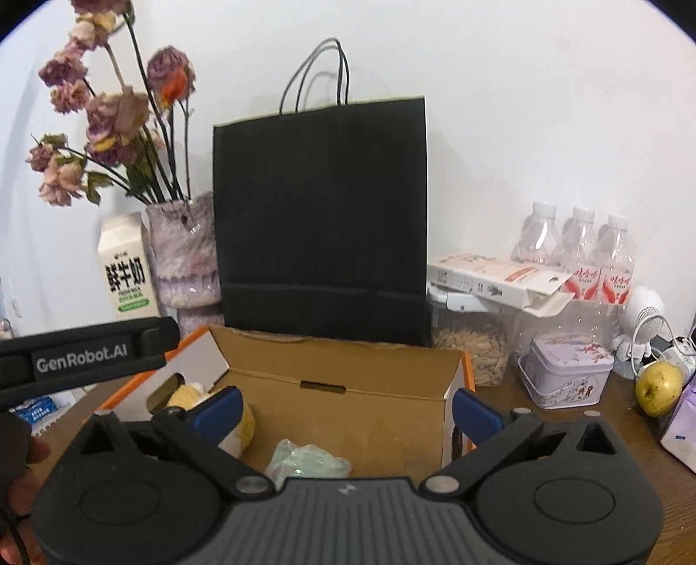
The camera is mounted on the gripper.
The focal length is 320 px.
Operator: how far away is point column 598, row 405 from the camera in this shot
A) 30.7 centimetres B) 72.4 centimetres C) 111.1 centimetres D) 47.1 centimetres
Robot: A) 30.7 centimetres
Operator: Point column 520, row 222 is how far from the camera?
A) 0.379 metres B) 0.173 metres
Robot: A) 0.379 metres
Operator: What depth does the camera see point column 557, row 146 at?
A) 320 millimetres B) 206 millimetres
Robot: A) 320 millimetres
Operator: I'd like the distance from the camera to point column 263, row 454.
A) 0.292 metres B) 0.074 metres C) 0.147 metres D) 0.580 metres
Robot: A) 0.292 metres
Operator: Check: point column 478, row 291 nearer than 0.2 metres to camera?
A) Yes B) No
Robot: B) No
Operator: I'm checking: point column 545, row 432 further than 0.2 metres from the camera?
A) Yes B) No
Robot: B) No
